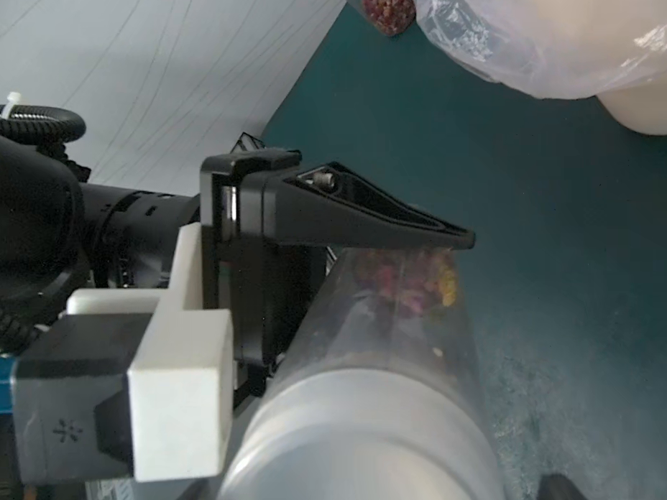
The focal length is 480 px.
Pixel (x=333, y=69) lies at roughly 67.3 cm from the camera.
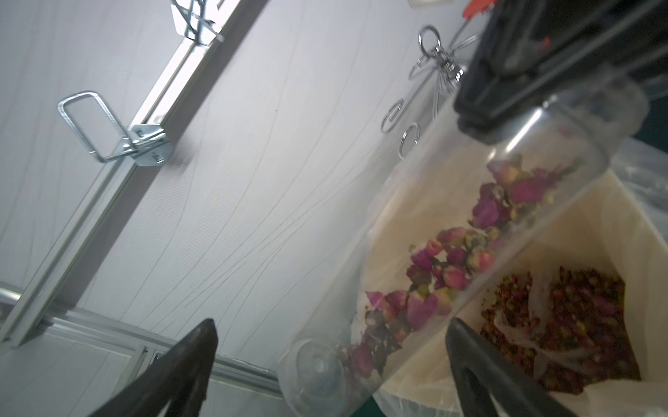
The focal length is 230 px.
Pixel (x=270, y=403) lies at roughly 54.7 cm from the camera.
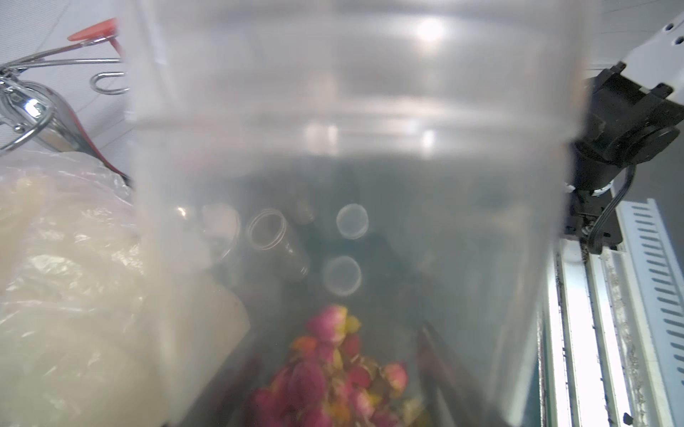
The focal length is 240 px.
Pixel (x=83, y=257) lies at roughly 11.9 cm from the camera.
